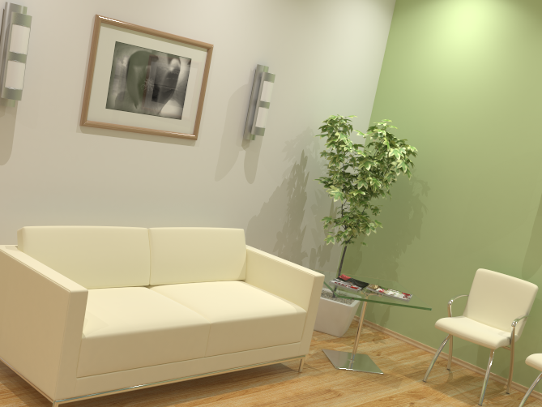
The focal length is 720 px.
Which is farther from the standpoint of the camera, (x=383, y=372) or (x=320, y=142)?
(x=320, y=142)

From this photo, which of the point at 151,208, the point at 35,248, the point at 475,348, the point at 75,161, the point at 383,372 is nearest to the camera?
the point at 35,248

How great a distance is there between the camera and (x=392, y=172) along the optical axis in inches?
241

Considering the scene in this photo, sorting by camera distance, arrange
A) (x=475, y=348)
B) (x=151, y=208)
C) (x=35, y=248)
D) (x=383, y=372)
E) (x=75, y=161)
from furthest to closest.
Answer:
(x=475, y=348) > (x=383, y=372) > (x=151, y=208) > (x=75, y=161) > (x=35, y=248)

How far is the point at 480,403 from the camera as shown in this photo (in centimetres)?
525

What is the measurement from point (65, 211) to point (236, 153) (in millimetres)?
1537

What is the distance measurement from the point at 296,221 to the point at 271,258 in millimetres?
1141

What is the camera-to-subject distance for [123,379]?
3953 mm

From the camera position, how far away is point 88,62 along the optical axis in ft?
14.9

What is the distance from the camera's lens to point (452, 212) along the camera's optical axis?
6.22 meters

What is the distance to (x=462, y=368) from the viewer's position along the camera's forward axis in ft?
19.8

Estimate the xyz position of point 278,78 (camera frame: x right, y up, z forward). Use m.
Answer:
(0.06, 1.00, 5.81)

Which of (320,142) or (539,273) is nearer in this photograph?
(539,273)

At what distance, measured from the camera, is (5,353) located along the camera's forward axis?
4.00 meters

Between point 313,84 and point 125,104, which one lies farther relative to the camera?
point 313,84

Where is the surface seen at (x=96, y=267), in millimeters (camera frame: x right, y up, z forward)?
(-1089, -402, 4437)

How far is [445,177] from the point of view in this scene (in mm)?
6275

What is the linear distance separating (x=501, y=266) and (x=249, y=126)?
92.4 inches

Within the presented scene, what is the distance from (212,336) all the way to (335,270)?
2792 mm

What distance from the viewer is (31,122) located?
435 cm

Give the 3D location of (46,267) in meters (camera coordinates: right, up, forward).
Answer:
(-1.24, -0.35, 3.90)

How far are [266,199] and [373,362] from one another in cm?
159

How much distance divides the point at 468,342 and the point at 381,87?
7.95ft
